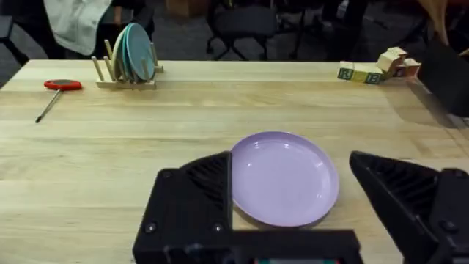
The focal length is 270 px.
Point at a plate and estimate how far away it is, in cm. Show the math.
Pixel: (137, 45)
Edge pixels: (134, 23), (144, 79)
Size in the image = √((144 − 134)² + (79 − 23)²) = 57 px
Physical size ≈ 11.7 cm
Distance from the camera = focal length × physical size / size in the image = 270 × 11.7 / 57 = 55.4 cm
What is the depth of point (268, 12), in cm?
197.0
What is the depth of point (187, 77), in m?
0.626
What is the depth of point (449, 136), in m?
0.501
